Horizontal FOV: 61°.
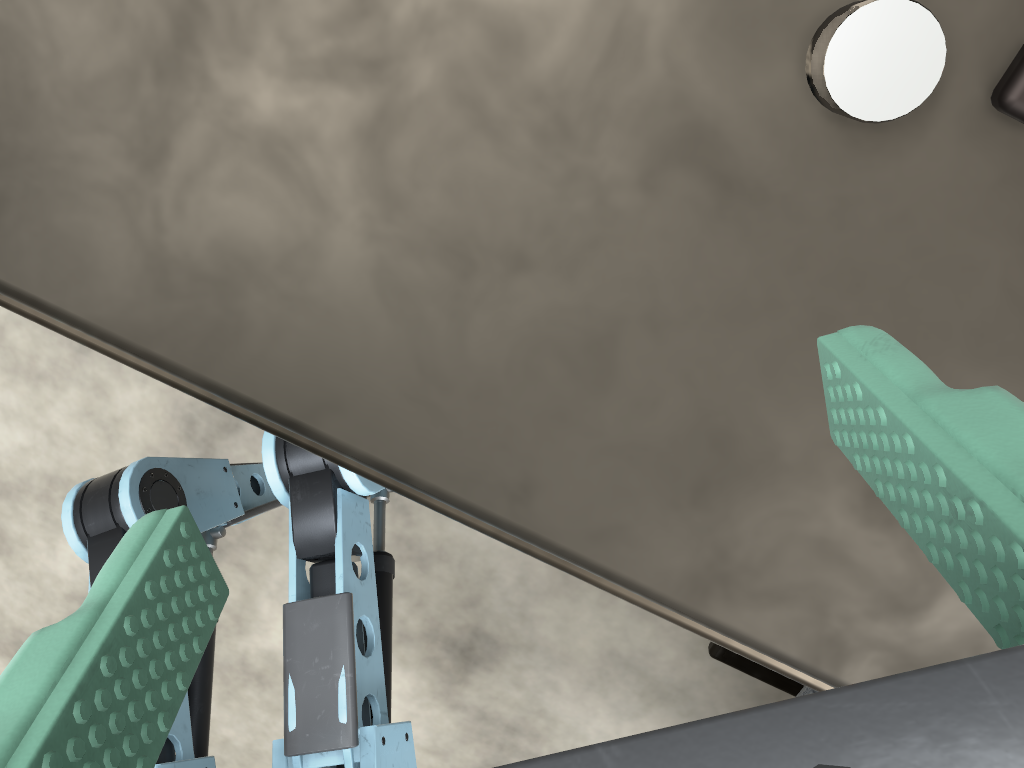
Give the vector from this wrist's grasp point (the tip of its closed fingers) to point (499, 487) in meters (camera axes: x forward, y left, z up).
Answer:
(0.287, 0.005, -0.037)

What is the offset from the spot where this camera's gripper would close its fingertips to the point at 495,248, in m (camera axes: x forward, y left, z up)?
(0.242, 0.007, 0.077)

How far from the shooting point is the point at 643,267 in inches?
15.28

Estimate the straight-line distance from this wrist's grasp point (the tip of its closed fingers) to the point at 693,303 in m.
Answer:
0.258

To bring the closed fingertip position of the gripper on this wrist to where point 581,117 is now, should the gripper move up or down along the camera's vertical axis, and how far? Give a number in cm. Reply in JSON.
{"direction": "up", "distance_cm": 12.8}

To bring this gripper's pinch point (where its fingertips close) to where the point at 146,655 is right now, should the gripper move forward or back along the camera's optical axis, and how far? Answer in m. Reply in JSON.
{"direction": "back", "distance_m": 0.025}

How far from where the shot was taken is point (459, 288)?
1.323 ft

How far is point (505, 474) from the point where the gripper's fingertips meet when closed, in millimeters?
285

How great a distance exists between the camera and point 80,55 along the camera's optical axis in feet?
1.271

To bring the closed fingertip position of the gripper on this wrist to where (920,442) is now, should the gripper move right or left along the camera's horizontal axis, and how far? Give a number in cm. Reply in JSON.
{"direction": "right", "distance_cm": 5.2}

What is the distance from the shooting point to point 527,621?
1400 mm

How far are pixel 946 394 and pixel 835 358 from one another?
0.88 inches

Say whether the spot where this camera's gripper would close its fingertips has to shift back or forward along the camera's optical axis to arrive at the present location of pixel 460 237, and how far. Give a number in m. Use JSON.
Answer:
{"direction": "forward", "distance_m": 0.242}

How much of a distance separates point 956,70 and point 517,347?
0.214 m

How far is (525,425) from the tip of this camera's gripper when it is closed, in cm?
27.3

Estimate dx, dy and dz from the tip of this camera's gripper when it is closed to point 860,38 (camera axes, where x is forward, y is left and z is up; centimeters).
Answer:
(16.2, -12.7, 14.0)

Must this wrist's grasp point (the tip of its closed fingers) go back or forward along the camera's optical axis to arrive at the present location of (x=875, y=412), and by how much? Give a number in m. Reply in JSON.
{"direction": "back", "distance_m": 0.031}

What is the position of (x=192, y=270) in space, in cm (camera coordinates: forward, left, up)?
(41.8, 15.4, 5.5)

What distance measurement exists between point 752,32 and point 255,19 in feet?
0.683

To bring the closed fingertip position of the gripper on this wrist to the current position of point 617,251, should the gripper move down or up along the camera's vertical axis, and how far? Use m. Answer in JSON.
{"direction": "up", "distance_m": 0.074}
